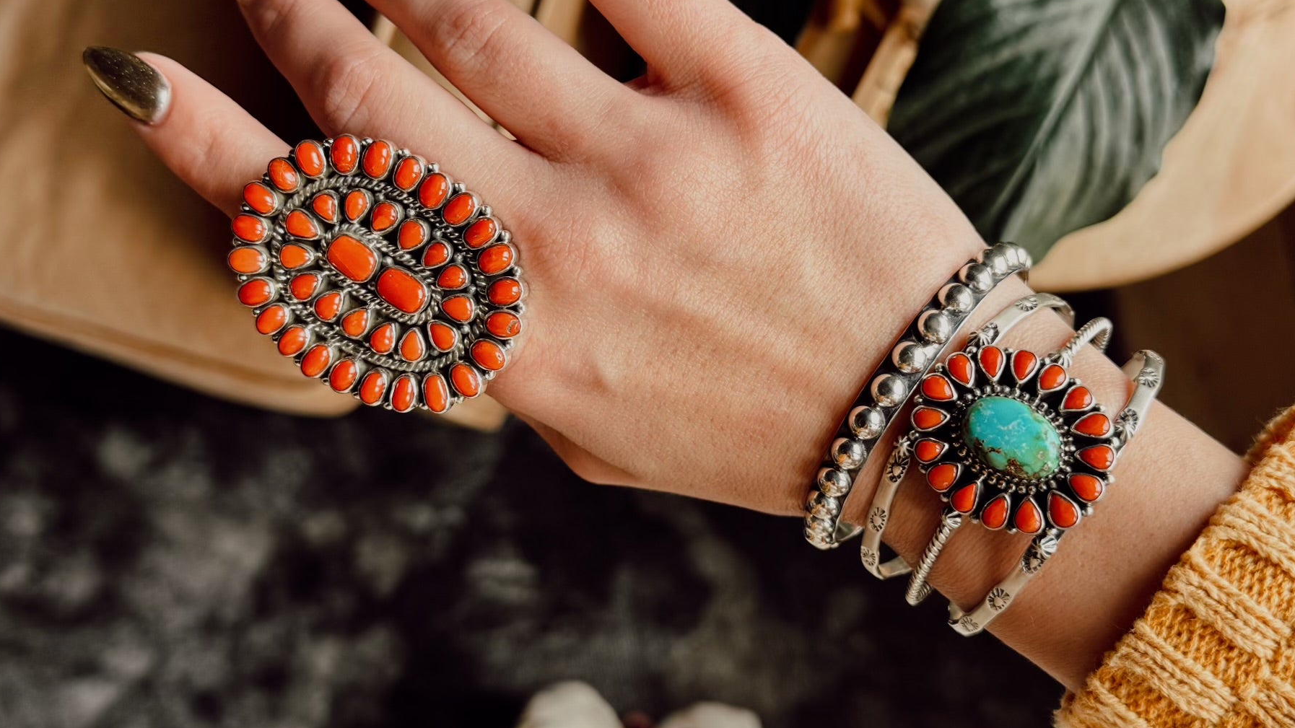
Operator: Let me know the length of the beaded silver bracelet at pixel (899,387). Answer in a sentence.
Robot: My estimate is 0.062 metres.
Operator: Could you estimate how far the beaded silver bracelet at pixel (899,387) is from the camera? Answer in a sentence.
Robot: It's about 0.280 metres away.
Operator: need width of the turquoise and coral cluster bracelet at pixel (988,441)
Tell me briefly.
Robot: Something like 0.058 metres.
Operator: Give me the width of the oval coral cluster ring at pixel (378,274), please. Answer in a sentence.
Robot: It measures about 0.043 metres.
